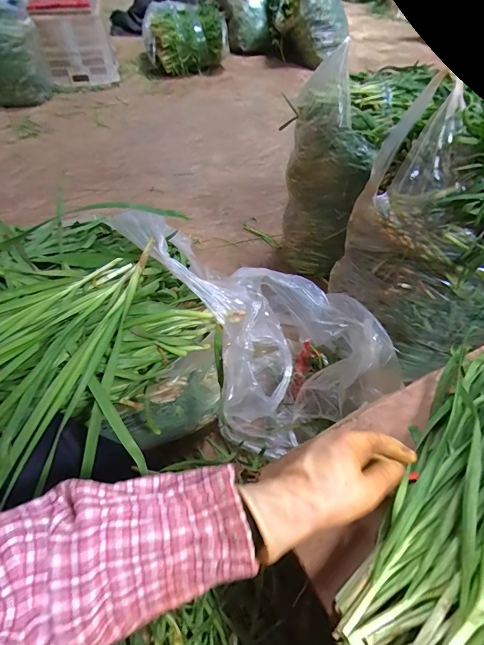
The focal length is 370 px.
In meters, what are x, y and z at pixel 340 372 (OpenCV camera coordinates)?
(0.202, 0.103, 0.751)

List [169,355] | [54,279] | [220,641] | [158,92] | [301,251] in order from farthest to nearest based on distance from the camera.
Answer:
[158,92], [301,251], [220,641], [54,279], [169,355]

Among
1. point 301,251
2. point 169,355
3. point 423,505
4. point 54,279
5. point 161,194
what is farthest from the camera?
point 161,194

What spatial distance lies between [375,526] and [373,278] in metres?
0.470

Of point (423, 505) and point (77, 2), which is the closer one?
point (423, 505)

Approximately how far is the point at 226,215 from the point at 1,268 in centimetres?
100.5

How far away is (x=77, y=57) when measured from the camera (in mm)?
2152

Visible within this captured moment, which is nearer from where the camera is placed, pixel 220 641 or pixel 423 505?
pixel 423 505

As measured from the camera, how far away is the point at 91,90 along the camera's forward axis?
210.2cm

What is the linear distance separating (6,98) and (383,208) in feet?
6.379

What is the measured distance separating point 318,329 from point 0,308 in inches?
22.91

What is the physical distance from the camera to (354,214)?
73.3cm

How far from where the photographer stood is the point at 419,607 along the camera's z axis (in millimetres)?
307

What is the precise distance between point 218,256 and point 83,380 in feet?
2.946

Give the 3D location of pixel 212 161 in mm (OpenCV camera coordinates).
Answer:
(-133, -725, 1646)

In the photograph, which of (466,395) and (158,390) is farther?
(158,390)

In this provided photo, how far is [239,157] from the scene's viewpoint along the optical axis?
1658 millimetres

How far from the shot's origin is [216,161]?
1.646 metres

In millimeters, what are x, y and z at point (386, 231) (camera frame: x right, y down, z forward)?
(252, -159, 638)

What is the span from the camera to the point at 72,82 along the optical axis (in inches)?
81.25

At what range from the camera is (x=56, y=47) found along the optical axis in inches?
76.25

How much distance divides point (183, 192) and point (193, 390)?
3.377ft

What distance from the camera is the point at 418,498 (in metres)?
0.376
